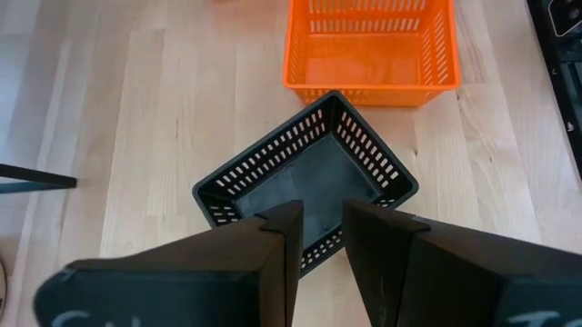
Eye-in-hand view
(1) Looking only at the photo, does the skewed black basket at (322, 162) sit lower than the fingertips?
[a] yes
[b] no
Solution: [b]
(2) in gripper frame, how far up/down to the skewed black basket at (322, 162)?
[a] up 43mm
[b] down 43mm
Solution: [b]
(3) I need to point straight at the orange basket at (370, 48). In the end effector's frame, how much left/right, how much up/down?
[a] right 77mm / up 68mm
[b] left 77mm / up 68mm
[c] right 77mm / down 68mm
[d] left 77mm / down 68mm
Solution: [a]
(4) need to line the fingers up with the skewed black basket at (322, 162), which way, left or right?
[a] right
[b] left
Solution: [a]
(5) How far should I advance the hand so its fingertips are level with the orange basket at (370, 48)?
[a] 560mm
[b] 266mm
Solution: [b]
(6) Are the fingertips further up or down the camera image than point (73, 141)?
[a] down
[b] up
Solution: [a]
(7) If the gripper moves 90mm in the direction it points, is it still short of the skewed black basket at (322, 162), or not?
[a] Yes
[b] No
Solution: [a]
